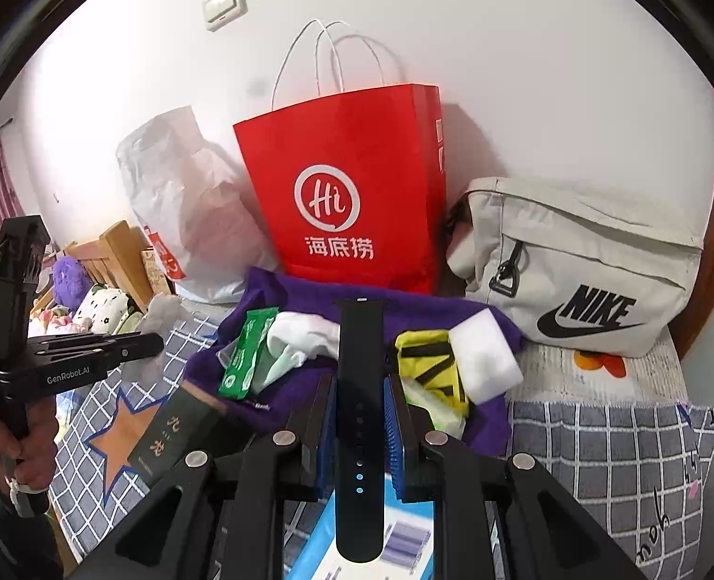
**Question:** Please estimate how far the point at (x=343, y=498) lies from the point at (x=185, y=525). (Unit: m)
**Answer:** That's roughly 0.071 metres.

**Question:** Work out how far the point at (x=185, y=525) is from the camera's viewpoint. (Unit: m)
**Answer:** Depth: 0.036 metres.

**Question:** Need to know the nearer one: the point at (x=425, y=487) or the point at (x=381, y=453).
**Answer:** The point at (x=425, y=487).

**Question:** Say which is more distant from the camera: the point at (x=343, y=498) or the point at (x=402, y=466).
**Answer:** The point at (x=343, y=498) lies farther out.

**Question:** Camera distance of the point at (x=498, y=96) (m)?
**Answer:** Estimated at 0.266 metres.

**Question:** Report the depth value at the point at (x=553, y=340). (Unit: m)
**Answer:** 0.271 metres, roughly.

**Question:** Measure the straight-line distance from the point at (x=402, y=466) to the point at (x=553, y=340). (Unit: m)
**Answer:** 0.297 metres or so.

